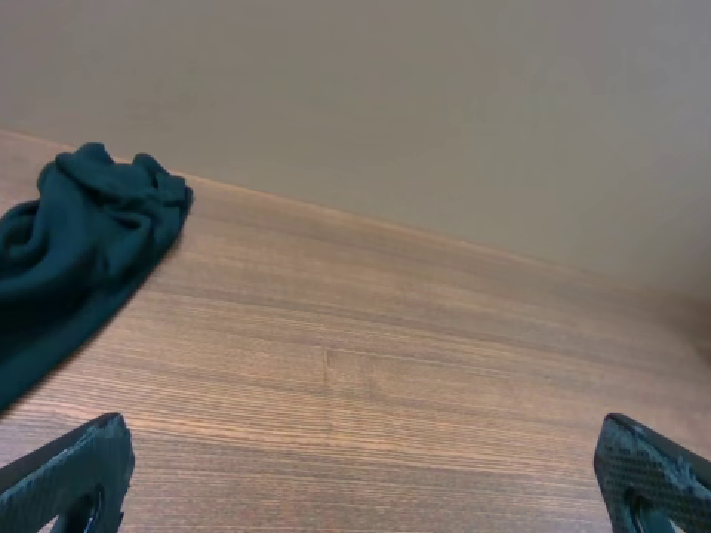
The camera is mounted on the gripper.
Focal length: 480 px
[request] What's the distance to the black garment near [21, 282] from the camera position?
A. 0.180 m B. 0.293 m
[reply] B
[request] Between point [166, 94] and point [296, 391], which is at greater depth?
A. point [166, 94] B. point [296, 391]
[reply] A
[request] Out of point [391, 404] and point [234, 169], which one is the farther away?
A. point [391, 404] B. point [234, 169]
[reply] B
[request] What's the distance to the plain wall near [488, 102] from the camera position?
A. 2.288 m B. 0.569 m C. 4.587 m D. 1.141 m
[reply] B
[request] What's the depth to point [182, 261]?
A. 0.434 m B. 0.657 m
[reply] A
